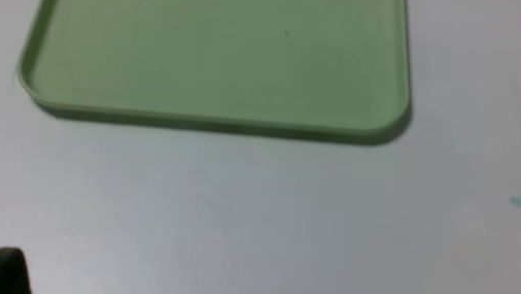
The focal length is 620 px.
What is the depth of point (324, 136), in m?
0.423
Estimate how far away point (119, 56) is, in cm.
45.3
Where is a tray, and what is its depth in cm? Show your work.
Position in the image: (222, 5)
Opposite edges: (37, 12), (404, 12)
Apparent span = 404 − 37 = 367 px
Real span ≈ 27.3 cm
Distance = focal length × real span / apparent span = 620 × 27.3 / 367 = 46.1 cm
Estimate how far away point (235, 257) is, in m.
0.377
